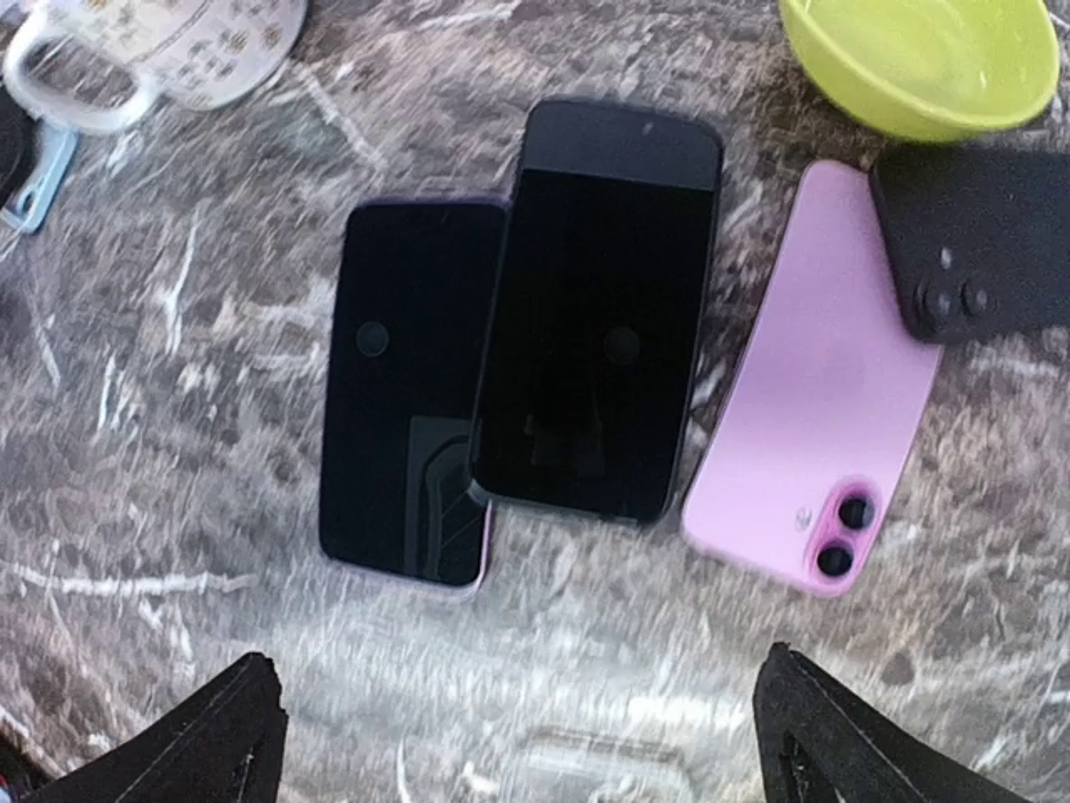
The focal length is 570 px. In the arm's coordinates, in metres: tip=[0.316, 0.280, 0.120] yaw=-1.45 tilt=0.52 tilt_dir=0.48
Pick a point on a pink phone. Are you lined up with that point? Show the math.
Pink phone: pixel (789, 497)
Spot straight below the gripper: (583, 560)
Error right in the picture: about 0.071 m
Error up in the picture: about 0.023 m
Picture right, in the arm's axes = (cos(yaw), sin(yaw)) = (cos(-1.45), sin(-1.45)) = (0.121, -0.993)
Picture up, in the arm's axes = (-sin(yaw), cos(yaw)) = (0.993, 0.121)
Move = error right * picture right + error up * picture up = 0.071 * (0.121, -0.993) + 0.023 * (0.993, 0.121) = (0.031, -0.068) m
Target = tip + move = (0.316, 0.280) + (0.031, -0.068) = (0.347, 0.212) m
Distance to move = sqrt(0.031^2 + (-0.068)^2) = 0.075 m
Lined up (within 0.02 m)? 0.075 >= 0.02, so no
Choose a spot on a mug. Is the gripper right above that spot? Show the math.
Mug: pixel (203, 54)
Spot straight below the gripper: (583, 560)
Error right in the picture: about -0.155 m
Error up in the picture: about 0.211 m
Picture right, in the arm's axes = (cos(yaw), sin(yaw)) = (cos(-1.45), sin(-1.45)) = (0.121, -0.993)
Picture up, in the arm's axes = (-sin(yaw), cos(yaw)) = (0.993, 0.121)
Move = error right * picture right + error up * picture up = -0.155 * (0.121, -0.993) + 0.211 * (0.993, 0.121) = (0.191, 0.179) m
Target = tip + move = (0.316, 0.280) + (0.191, 0.179) = (0.507, 0.459) m
Distance to move = sqrt(0.191^2 + 0.179^2) = 0.262 m
Lined up (within 0.02 m)? 0.262 >= 0.02, so no
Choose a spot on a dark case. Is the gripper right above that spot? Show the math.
Dark case: pixel (975, 218)
Spot straight below the gripper: (583, 560)
Error right in the picture: about 0.153 m
Error up in the picture: about 0.121 m
Picture right, in the arm's axes = (cos(yaw), sin(yaw)) = (cos(-1.45), sin(-1.45)) = (0.121, -0.993)
Picture up, in the arm's axes = (-sin(yaw), cos(yaw)) = (0.993, 0.121)
Move = error right * picture right + error up * picture up = 0.153 * (0.121, -0.993) + 0.121 * (0.993, 0.121) = (0.139, -0.137) m
Target = tip + move = (0.316, 0.280) + (0.139, -0.137) = (0.455, 0.143) m
Distance to move = sqrt(0.139^2 + (-0.137)^2) = 0.195 m
Lined up (within 0.02 m)? 0.195 >= 0.02, so no
